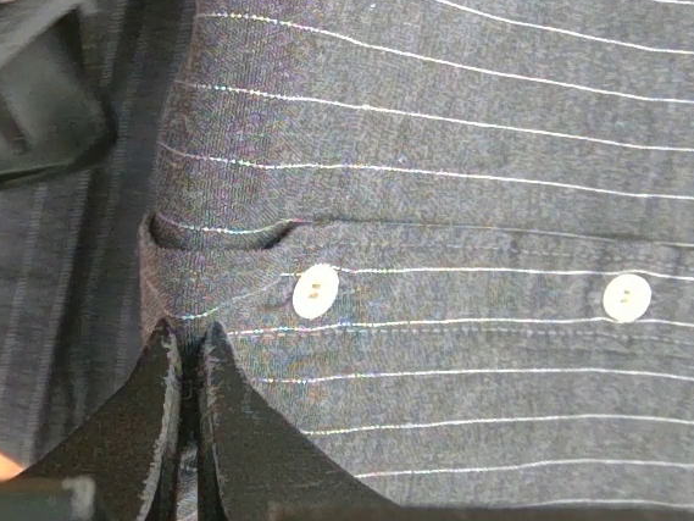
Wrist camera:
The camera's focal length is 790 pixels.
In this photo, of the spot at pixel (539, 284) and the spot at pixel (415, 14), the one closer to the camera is the spot at pixel (415, 14).
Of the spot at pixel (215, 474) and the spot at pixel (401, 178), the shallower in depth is the spot at pixel (215, 474).
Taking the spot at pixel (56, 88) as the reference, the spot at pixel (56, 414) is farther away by 2.1 inches.
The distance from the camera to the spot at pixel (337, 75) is 6.9 inches.
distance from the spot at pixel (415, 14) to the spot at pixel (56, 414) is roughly 5.6 inches
